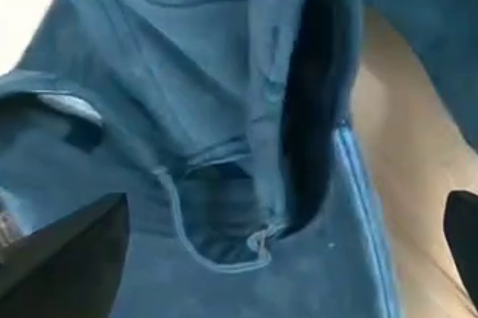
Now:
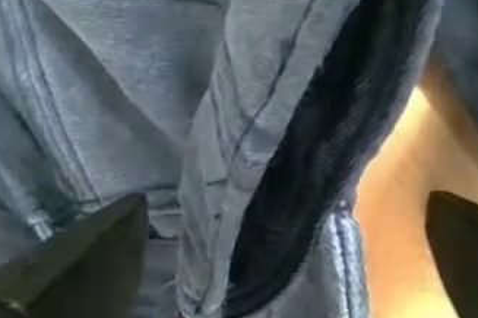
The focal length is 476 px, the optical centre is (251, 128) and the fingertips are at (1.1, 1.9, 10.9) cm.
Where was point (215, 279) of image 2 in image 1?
[275, 186]
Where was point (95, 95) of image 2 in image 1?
[186, 77]
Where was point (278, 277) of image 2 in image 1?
[318, 183]
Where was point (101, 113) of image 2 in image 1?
[192, 89]
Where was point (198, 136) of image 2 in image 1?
[250, 94]
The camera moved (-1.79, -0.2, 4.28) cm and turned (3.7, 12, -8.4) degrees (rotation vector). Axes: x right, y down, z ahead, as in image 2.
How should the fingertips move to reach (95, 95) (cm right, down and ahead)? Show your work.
Match in image 1: (186, 77)
Lens distortion: small
With the camera's turn undone = (186, 77) rotated by (-3.7, -12, 8.4) degrees = (87, 89)
Shift in x = 87 − 95 = -8 px, too small to triangulate
Estimated depth ≈ 13.7 cm
Right of the camera = (x − centre x) × depth / focal length = (95 − 251) × 13.7 / 476 = -4.5 cm
Down from the camera = (y − centre y) × depth / focal length = (95 − 128) × 13.7 / 476 = -0.9 cm
From the fingertips = (right, down, depth) − fingertips = (-4.5, -0.9, 13.7) − (1.1, 1.9, 10.9) = (-5.6, -2.8, 2.8) cm
If I closed now, would that point be between the fingertips? no
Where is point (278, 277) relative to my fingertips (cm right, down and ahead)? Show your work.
Match in image 1: (318, 183)
Lens distortion: small
With the camera's turn undone = (318, 183) rotated by (-3.7, -12, 8.4) degrees = (207, 216)
Shift in x = 207 − 278 = -71 px
Pixels from centre = 207 − 251 = -44 px
Depth = (focal length × move right − pixels from centre × move ahead) / shift = (476 × (-1.79) − (-44) × 4.28) / (-71) = (-852.04 − (-188.32)) / (-71) = -663.72 / (-71) = 9.3 cm
Right of the camera = (x − centre x) × depth / focal length = (278 − 251) × 9.3 / 476 = 0.5 cm
Down from the camera = (y − centre y) × depth / focal length = (277 − 128) × 9.3 / 476 = 2.9 cm
From the fingertips = (right, down, depth) − fingertips = (0.5, 2.9, 9.3) − (1.1, 1.9, 10.9) = (-0.6, 1.0, -1.6) cm
If I closed now, would that point be between the fingertips? yes
